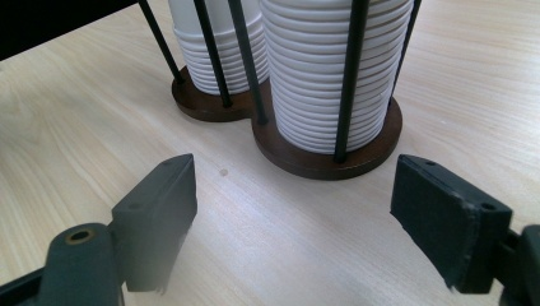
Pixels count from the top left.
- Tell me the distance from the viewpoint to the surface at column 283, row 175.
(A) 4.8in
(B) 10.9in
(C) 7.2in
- (C) 7.2in
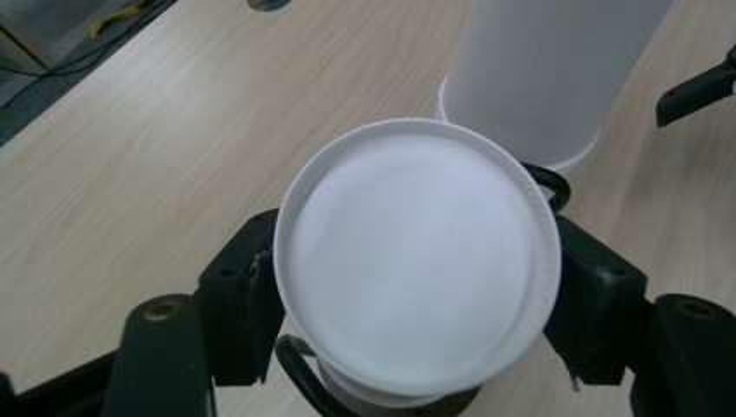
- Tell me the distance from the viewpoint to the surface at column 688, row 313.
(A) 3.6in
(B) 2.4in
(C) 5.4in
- (B) 2.4in
